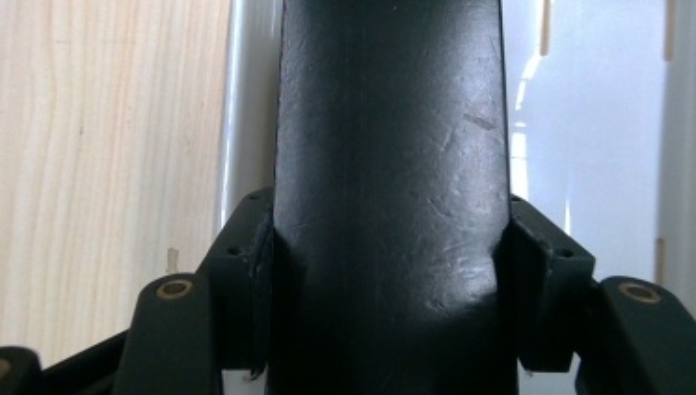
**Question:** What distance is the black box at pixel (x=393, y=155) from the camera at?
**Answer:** It's 3.3 inches away.

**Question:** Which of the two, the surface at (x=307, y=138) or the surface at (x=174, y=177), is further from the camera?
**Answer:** I think the surface at (x=174, y=177).

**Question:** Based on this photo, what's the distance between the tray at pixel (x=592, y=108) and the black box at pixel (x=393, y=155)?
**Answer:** Somewhere around 5.9 inches.

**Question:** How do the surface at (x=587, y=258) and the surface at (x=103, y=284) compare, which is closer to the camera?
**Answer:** The surface at (x=587, y=258).

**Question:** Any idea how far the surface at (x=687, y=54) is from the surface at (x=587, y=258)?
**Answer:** Around 6.8 inches, point to point.

